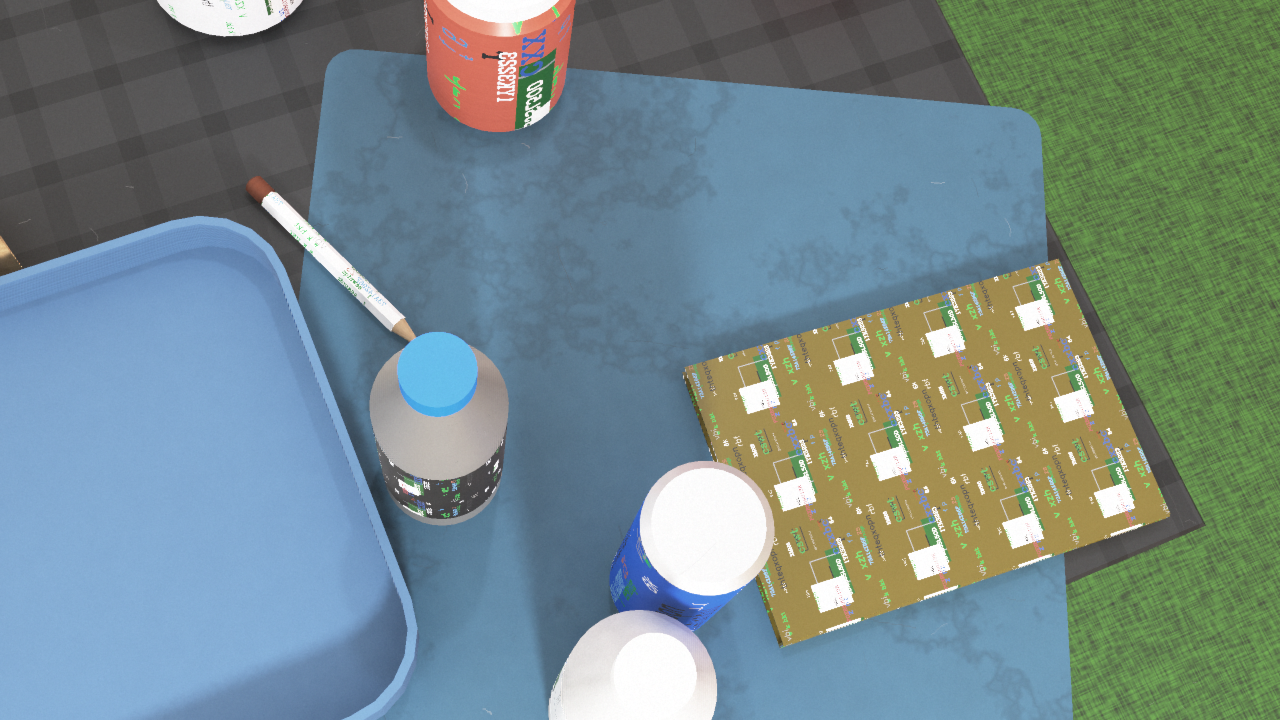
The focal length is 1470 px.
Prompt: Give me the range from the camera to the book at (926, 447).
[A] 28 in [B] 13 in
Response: [A] 28 in

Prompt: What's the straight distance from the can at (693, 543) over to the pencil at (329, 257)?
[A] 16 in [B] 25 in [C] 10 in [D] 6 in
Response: [C] 10 in

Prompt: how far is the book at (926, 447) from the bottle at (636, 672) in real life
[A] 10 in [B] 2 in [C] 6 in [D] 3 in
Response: [A] 10 in

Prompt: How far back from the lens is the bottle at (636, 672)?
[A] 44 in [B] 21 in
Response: [B] 21 in

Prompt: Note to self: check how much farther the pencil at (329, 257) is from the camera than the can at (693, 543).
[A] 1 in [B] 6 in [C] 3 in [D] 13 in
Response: [B] 6 in

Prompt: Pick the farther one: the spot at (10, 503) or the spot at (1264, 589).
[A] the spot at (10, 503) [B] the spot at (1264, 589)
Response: [B] the spot at (1264, 589)

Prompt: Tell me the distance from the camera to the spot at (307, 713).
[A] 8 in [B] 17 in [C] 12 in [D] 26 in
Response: [D] 26 in

